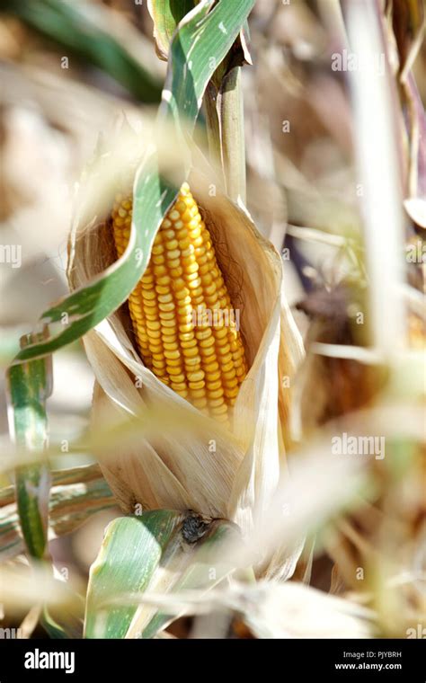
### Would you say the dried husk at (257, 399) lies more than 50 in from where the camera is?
no

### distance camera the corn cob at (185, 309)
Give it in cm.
58.9 cm or so.

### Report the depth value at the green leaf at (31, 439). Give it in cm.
Around 56.7 cm.

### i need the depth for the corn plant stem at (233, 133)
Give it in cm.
60.9 cm, roughly.

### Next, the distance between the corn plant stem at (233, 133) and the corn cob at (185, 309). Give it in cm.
Roughly 11.1 cm.

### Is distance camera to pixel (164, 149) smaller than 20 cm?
no

